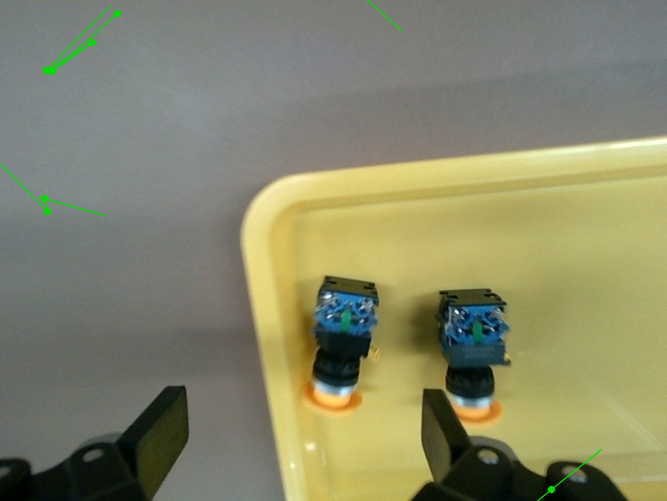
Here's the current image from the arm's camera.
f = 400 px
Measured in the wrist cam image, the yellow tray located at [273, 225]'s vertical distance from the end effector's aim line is 6.8 cm up.
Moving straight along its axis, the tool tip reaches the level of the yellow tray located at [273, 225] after 6.4 cm.
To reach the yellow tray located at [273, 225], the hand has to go left.
